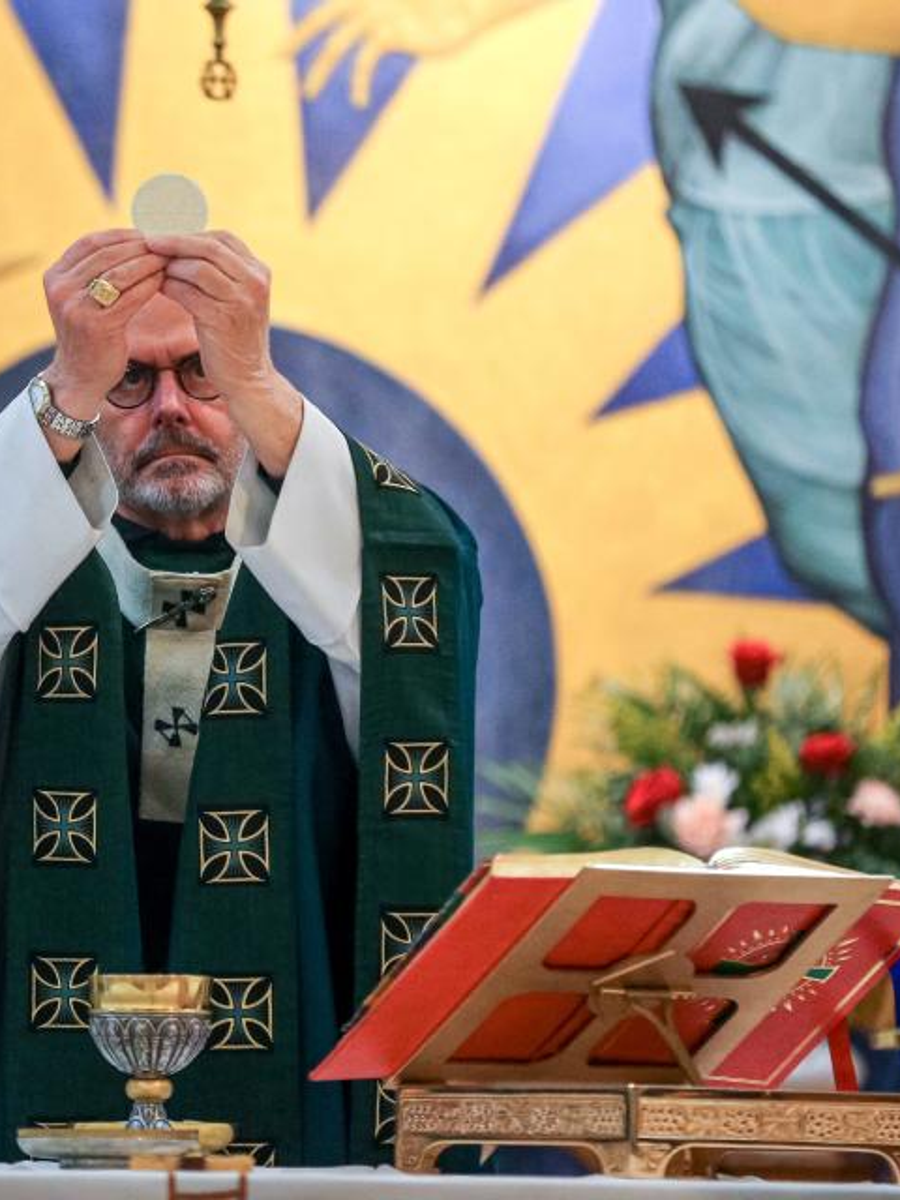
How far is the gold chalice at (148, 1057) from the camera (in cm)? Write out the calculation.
Edge pixels: (150, 973), (150, 1130)
Actual span ≈ 15.8 cm
Apparent span = 1130 - 973 = 157 px
Focal length ≈ 5520 px
Depth = focal length * actual span / apparent span = 5520 * 15.8 / 157 = 555.5 cm
